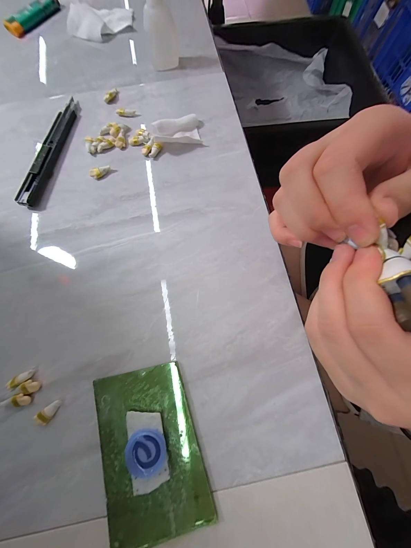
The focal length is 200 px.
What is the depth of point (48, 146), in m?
0.204
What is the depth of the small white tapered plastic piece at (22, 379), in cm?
15.5
